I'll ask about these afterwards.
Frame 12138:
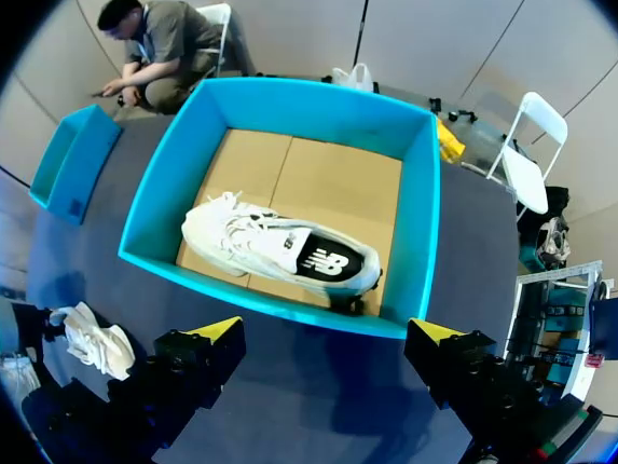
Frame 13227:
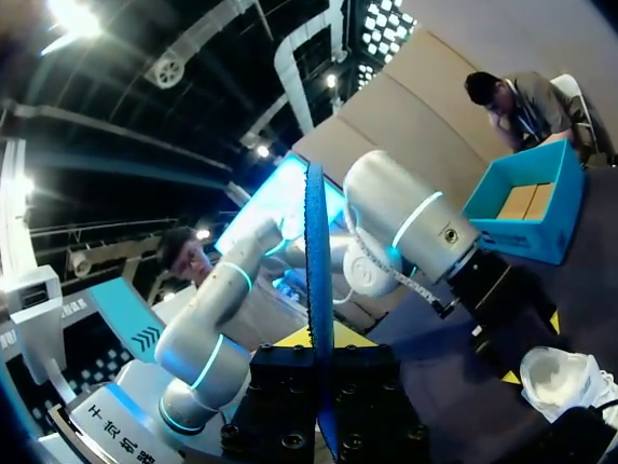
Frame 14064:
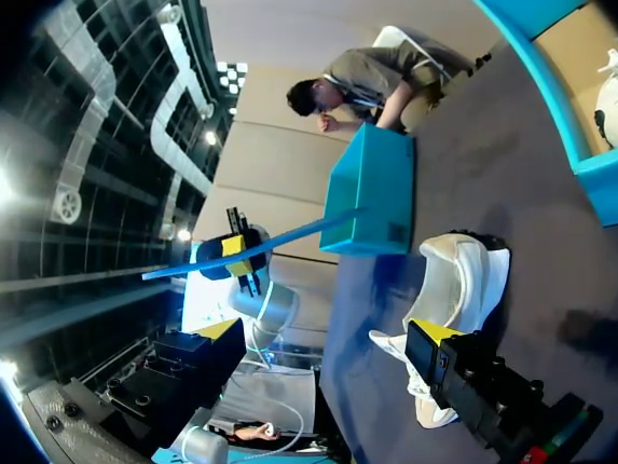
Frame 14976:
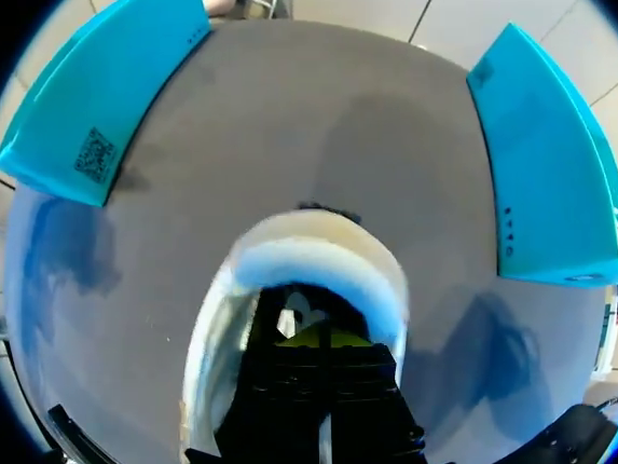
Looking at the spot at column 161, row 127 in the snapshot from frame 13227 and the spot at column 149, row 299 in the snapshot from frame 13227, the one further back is the spot at column 149, row 299 in the snapshot from frame 13227.
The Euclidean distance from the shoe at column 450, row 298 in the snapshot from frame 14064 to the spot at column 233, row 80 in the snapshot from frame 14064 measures 5.846 m.
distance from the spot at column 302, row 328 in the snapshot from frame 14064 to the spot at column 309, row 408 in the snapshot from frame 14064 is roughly 1.378 m
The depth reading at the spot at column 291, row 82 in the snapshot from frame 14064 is 2.286 m.
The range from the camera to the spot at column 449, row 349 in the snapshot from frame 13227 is 0.452 m.
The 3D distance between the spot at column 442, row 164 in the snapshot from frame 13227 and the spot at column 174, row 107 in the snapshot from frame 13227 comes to 4.845 m.
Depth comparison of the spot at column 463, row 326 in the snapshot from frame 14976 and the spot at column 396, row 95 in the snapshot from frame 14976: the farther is the spot at column 396, row 95 in the snapshot from frame 14976.
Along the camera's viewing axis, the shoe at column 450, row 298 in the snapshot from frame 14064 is 0.267 m out.
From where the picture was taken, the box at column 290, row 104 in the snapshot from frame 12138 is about 0.321 m away.
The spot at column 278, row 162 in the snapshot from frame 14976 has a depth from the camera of 0.180 m.
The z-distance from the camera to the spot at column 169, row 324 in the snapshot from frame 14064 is 4.931 m.
